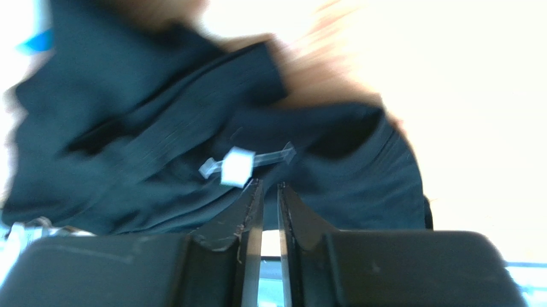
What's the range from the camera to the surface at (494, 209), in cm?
22.2 centimeters
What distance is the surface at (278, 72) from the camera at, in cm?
15.3 centimeters
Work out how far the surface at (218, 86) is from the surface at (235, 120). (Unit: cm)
2.4 centimeters
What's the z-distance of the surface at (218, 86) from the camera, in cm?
15.7 centimeters
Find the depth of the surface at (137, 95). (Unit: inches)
6.6 inches
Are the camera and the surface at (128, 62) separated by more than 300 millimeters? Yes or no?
no
